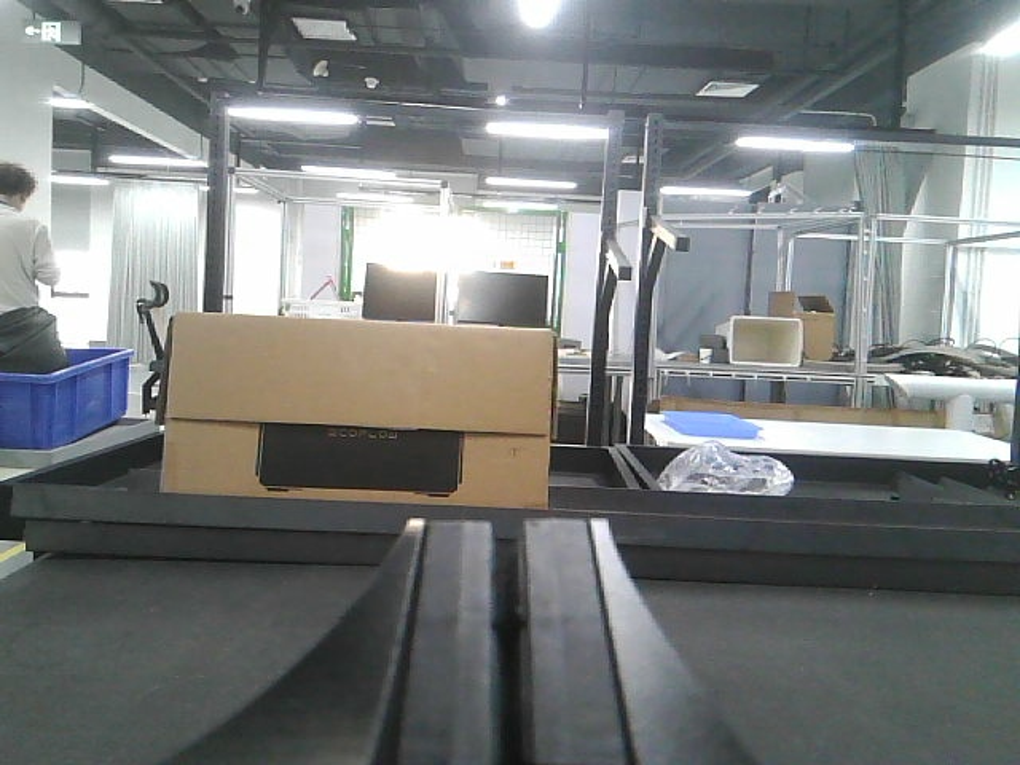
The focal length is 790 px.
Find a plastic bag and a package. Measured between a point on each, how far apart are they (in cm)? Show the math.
Plastic bag: pixel (710, 469), depth ≈ 172.3 cm
Package: pixel (284, 407), depth ≈ 96.1 cm
Gap across the image ≈ 74.9 cm
Depth gap = 172.3 - 96.1 = 76.2 cm
Distance = √(gap across the image² + depth gap²) = √(74.9² + 76.2²) = 106.8 cm
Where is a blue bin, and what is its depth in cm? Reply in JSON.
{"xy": [48, 410], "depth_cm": 160.4}
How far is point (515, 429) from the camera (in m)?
0.99
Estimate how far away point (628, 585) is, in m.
0.10
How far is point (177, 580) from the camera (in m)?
0.88
